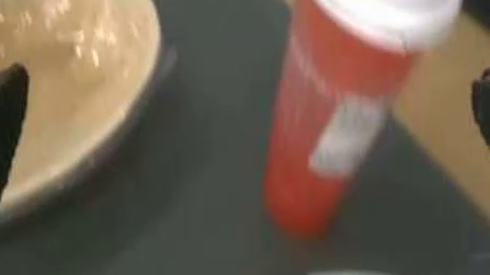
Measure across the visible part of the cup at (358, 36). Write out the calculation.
True span ≈ 7.7 cm
Edges: (290, 29), (436, 46)
Span in pixels = √((436 - 290)² + (46 - 29)²) = 147 px
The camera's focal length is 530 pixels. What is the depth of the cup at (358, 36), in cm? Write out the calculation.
Distance = focal length · true span / span in pixels = 530 · 7.7 / 147 = 27.8 cm
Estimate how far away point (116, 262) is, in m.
0.364
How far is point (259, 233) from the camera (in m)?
0.389
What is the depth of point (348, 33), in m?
0.260
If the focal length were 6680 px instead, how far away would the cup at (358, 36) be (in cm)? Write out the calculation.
Distance = focal length · true span / span in pixels = 6680 · 7.7 / 147 = 349.9 cm
